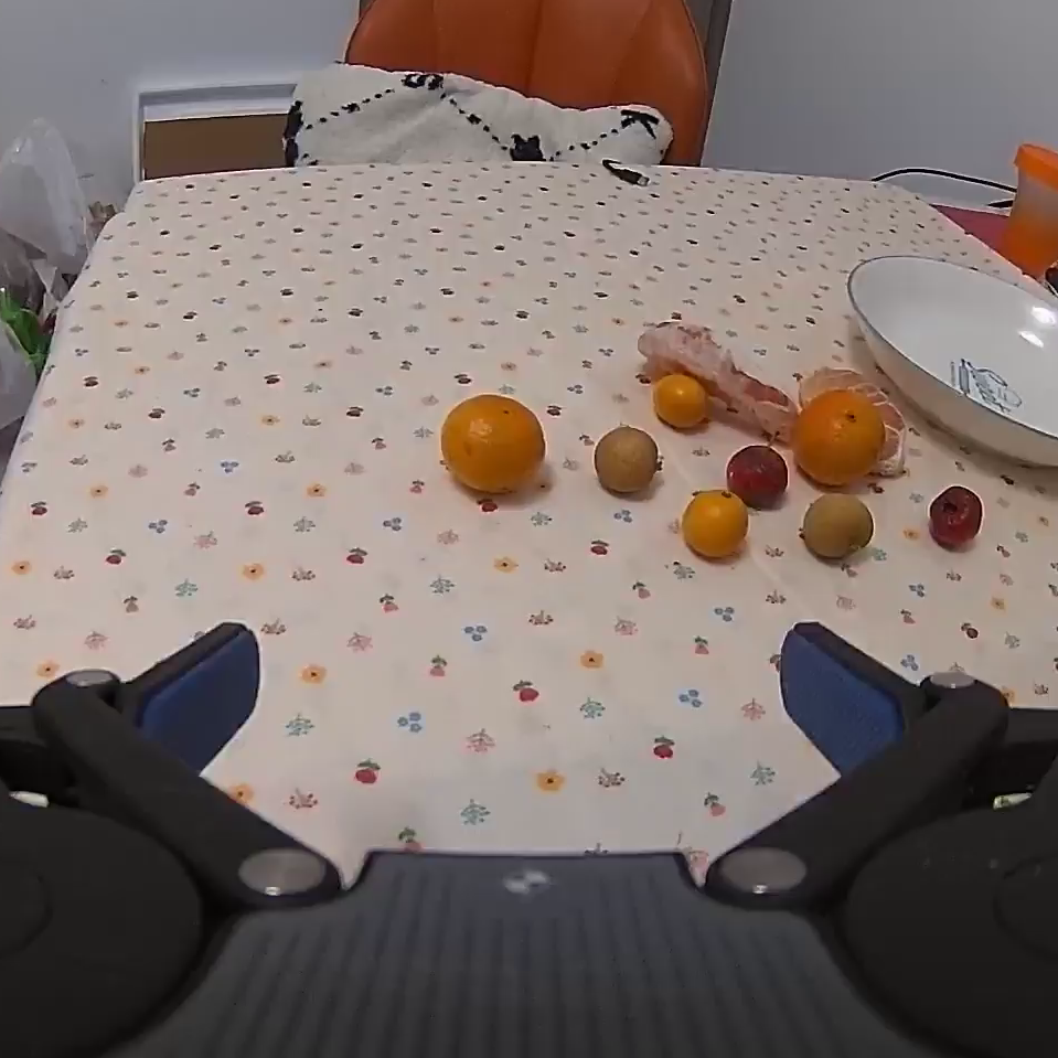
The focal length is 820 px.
Question: Quick check: width of the orange at pixel x=491, y=439? Give it in m.
Answer: 0.039

Question: The brown round fruit at pixel x=627, y=459 and the plate at pixel x=987, y=354: which one is nearer to the camera?
Answer: brown round fruit

Question: camera to the orange at pixel x=491, y=439 distance pls
Give it in m.
Answer: 0.303

